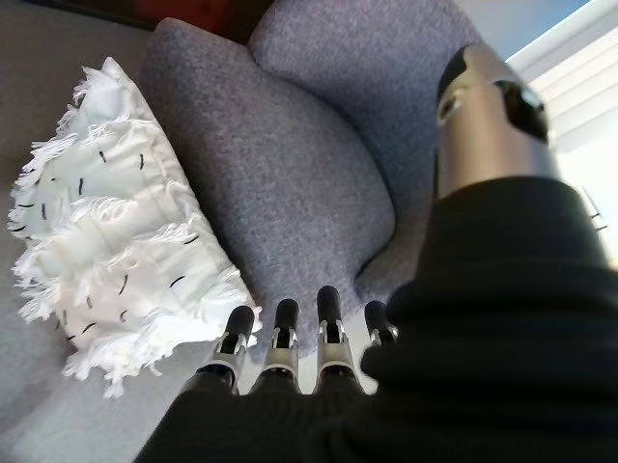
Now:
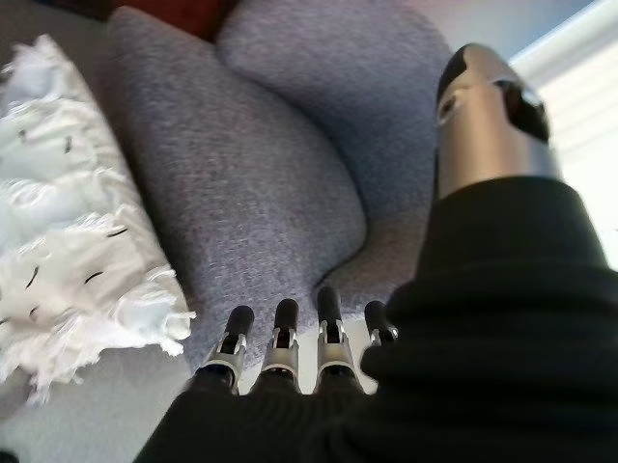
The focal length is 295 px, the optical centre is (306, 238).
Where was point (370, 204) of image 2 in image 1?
[397, 191]
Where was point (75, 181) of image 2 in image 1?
[152, 195]
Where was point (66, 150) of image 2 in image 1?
[140, 167]
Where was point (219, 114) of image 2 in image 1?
[261, 118]
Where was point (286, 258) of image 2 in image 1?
[330, 251]
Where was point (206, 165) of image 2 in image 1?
[256, 170]
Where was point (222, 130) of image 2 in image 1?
[265, 134]
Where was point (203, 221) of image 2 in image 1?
[259, 223]
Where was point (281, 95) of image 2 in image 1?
[309, 89]
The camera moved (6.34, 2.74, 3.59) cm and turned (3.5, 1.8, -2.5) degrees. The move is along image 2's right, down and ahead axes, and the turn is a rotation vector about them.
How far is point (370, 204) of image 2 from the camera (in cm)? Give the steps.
In image 1: (397, 191)
Lens distortion: small
Without the rotation = (397, 191) rotated by (-3.5, -1.8, 2.5) degrees = (388, 213)
Disparity in x = 388 - 370 = 18 px
Pixels from centre = 388 - 306 = 82 px
Depth = (focal length · move right - pixels from centre · move ahead) / disparity = (295 · 6.34 - 82 · 3.59) / 18 = (1870.3 - 294.38) / 18 = 1575.92 / 18 = 87.6 cm
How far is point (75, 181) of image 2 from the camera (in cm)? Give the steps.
In image 1: (152, 195)
Lens distortion: small
Without the rotation = (152, 195) rotated by (-3.5, -1.8, 2.5) degrees = (143, 206)
Disparity in x = 143 - 75 = 68 px
Pixels from centre = 143 - 306 = -163 px
Depth = (focal length · move right - pixels from centre · move ahead) / disparity = (295 · 6.34 - (-163) · 3.59) / 68 = (1870.3 - (-585.17)) / 68 = 2455.47 / 68 = 36.1 cm
